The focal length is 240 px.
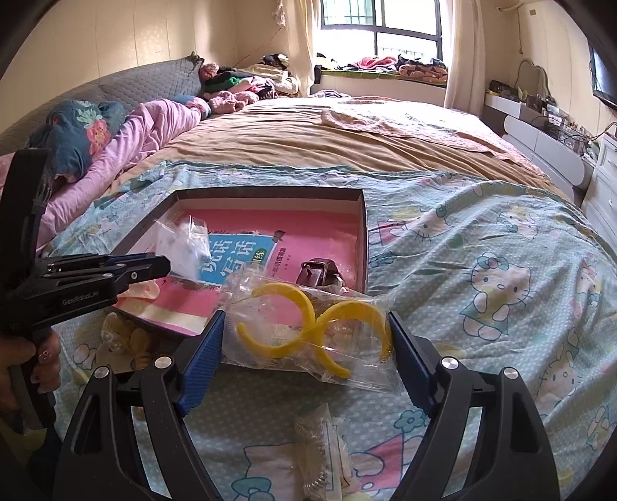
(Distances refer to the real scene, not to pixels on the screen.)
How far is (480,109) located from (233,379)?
9.651 feet

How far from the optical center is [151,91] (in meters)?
1.14

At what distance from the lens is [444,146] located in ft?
1.74

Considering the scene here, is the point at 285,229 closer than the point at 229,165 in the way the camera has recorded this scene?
Yes

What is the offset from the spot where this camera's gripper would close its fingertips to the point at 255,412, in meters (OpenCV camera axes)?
(-0.038, 0.078, 0.012)

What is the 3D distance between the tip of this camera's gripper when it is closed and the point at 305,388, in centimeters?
6.8

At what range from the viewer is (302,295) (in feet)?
0.35

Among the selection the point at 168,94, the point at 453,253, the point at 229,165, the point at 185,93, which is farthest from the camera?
the point at 185,93

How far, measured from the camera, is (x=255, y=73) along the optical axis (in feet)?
5.88

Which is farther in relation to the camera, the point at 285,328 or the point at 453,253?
the point at 453,253

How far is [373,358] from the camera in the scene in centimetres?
8.9

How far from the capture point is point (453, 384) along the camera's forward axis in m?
0.06

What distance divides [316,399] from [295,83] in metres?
2.49

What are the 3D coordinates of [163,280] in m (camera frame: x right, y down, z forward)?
(-0.166, 0.032, 0.240)

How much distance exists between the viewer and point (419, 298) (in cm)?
20.0

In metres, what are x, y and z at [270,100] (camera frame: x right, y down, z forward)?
(-0.270, -1.153, 1.491)

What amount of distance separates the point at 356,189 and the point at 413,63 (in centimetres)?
274.3

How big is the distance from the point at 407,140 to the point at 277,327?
2.123 ft

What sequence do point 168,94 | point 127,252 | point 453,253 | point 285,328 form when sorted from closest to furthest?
point 285,328
point 453,253
point 127,252
point 168,94

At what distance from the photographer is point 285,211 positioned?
32.6 centimetres

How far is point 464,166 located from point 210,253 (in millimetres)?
551

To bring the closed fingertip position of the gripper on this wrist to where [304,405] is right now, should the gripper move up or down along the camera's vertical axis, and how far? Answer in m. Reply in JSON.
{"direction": "down", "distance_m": 0.072}

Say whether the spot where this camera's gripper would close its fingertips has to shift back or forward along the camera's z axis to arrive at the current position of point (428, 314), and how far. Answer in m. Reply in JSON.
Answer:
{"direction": "forward", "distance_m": 0.059}

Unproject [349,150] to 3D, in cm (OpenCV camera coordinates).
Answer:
(10.1, -24.1, 51.0)

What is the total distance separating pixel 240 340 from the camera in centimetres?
10.1

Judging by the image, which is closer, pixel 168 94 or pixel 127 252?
pixel 127 252

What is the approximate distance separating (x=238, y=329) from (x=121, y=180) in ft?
2.71
